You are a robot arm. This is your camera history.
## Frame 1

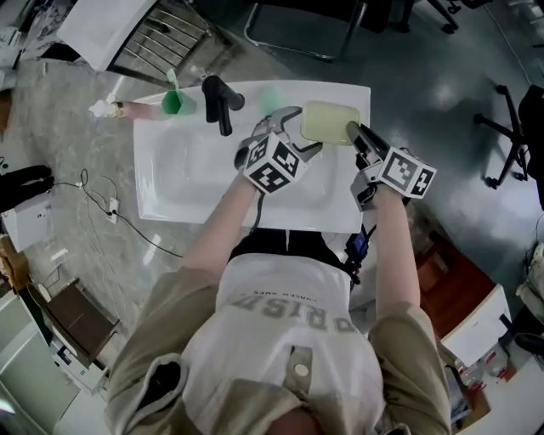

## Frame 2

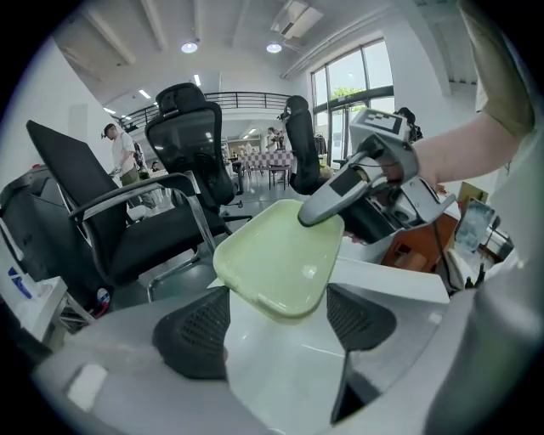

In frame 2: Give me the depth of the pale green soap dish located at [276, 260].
~4.2 inches
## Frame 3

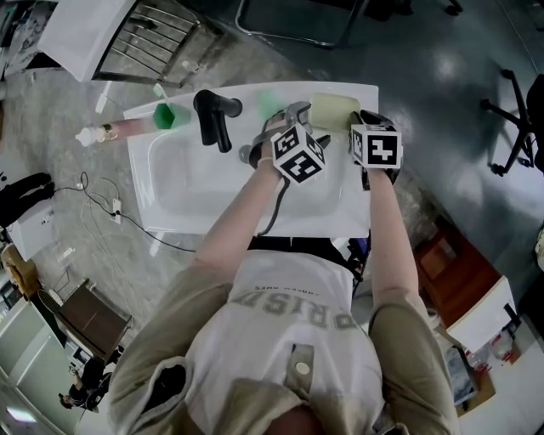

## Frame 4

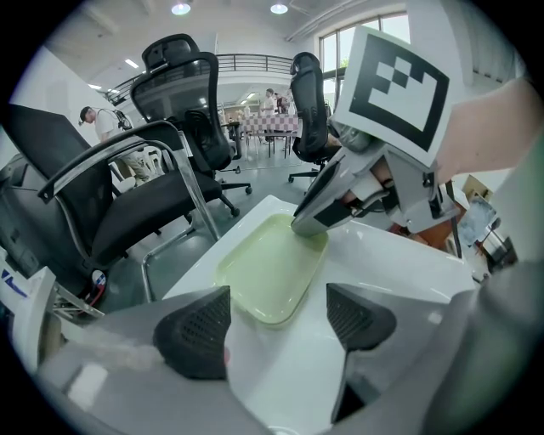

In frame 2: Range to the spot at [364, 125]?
~4.2 inches
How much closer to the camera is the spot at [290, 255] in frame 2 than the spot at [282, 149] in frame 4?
100.7 inches
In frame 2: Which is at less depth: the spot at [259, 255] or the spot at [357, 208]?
the spot at [259, 255]
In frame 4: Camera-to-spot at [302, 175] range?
~51.8 inches
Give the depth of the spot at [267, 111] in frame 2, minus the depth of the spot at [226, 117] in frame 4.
23.5 inches
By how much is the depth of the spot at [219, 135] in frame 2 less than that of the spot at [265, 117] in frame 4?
36.6 inches
